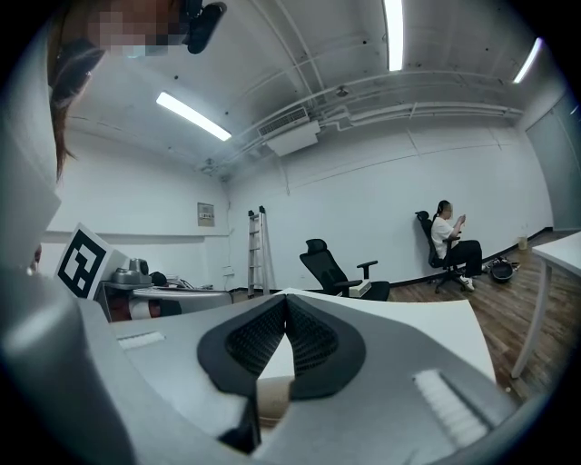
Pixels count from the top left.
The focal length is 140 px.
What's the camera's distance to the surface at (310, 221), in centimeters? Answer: 238.5 centimeters
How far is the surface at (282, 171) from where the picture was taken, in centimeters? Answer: 267.0 centimeters
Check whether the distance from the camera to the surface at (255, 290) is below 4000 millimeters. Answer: yes
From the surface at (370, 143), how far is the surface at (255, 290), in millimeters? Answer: 3430 millimeters
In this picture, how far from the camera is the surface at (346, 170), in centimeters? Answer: 213.8 centimeters
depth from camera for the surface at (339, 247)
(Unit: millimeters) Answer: 2147 millimeters
